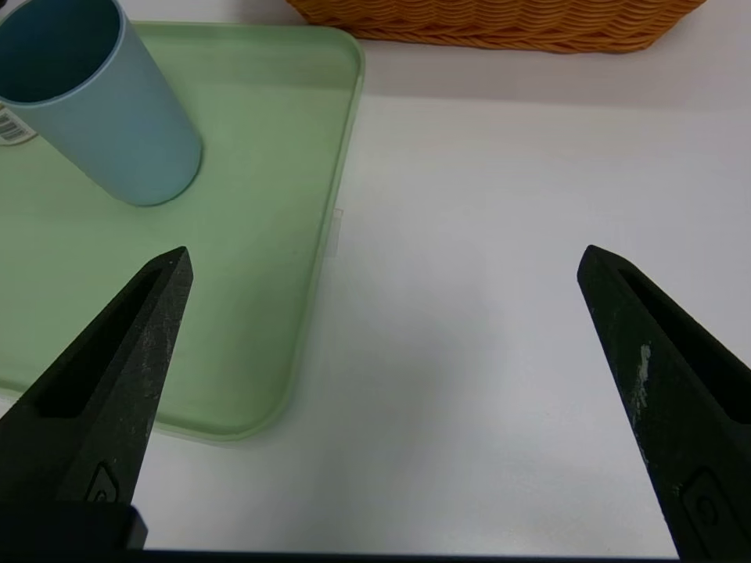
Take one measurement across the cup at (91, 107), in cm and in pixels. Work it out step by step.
True span ≈ 6.7 cm
Opposite edges: (57, 149), (143, 45)
Span in pixels = √((143 - 57)² + (149 - 45)²) = 135 px
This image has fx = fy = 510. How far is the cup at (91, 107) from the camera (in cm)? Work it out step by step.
Distance = focal length × true span / span in pixels = 510 × 6.7 / 135 = 25.3 cm
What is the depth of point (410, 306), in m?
0.274
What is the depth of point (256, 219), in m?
0.305
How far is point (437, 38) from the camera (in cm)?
32.6
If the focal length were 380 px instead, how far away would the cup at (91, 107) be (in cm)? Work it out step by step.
Distance = focal length × true span / span in pixels = 380 × 6.7 / 135 = 18.9 cm
